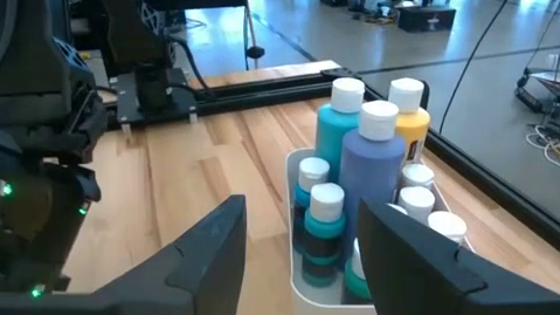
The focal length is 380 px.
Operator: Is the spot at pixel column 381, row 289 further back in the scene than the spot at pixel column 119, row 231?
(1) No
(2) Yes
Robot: 1
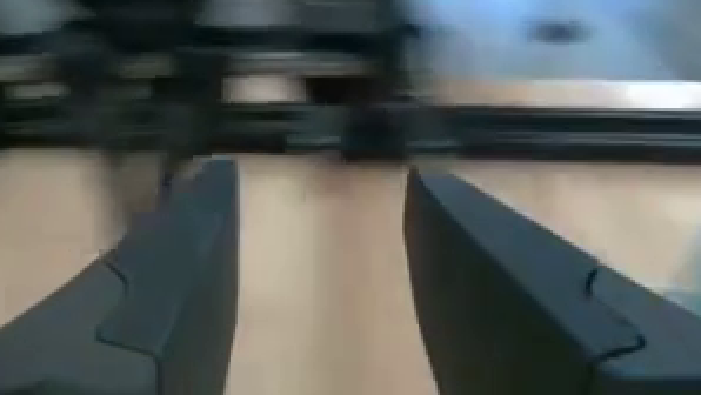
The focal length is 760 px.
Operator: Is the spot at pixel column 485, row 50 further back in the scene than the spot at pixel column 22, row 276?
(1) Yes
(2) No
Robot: 1
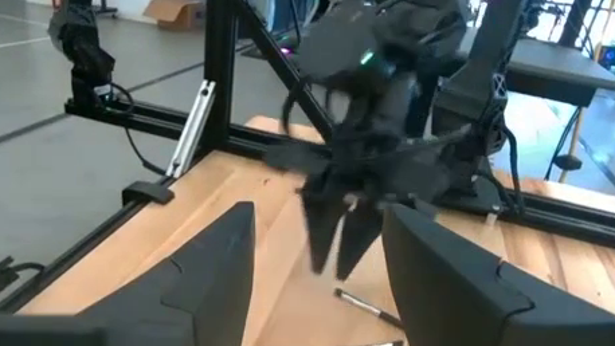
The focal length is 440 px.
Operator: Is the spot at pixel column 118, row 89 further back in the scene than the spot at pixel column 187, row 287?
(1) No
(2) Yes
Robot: 2
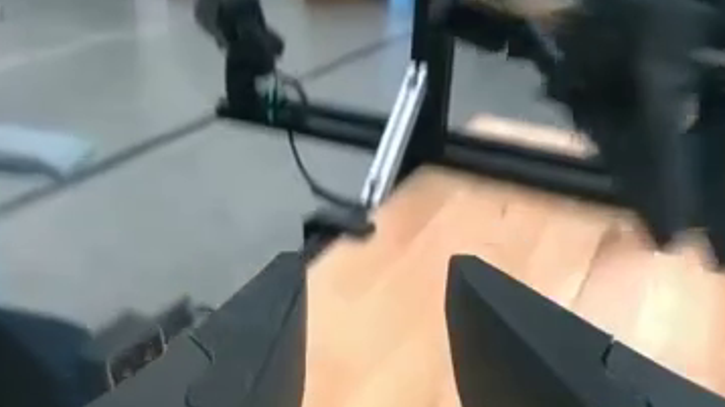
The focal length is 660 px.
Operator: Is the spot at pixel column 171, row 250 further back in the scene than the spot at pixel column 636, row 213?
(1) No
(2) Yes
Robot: 2
